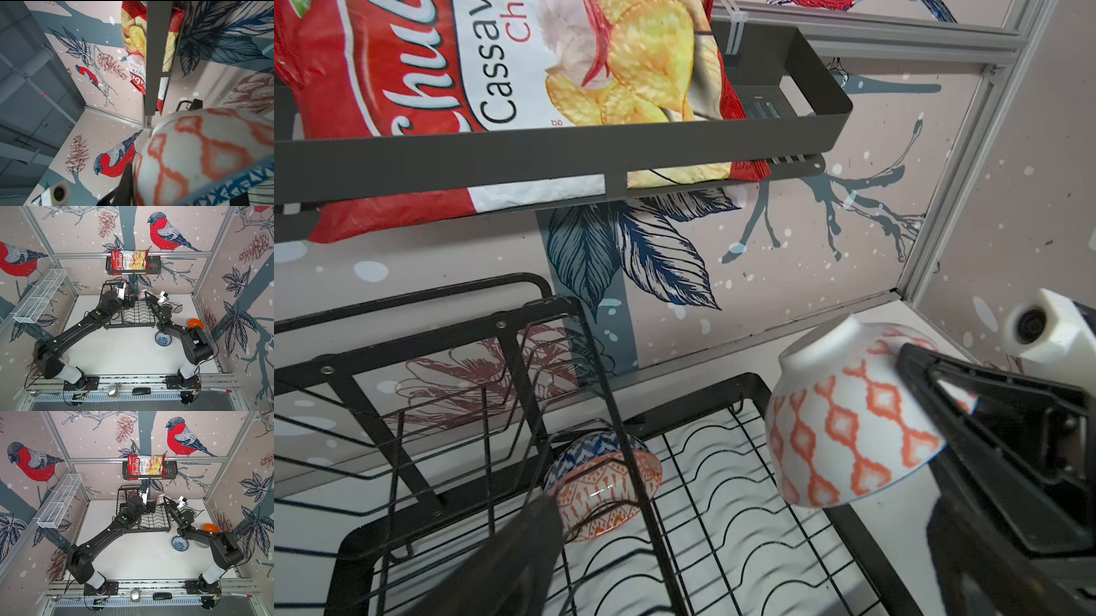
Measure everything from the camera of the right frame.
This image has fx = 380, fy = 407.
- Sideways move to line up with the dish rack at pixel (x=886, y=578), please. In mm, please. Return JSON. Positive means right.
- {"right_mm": 135}
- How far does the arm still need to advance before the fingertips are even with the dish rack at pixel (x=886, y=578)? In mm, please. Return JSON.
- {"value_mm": 136}
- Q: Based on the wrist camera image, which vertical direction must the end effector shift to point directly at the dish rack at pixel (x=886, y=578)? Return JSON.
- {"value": "down"}
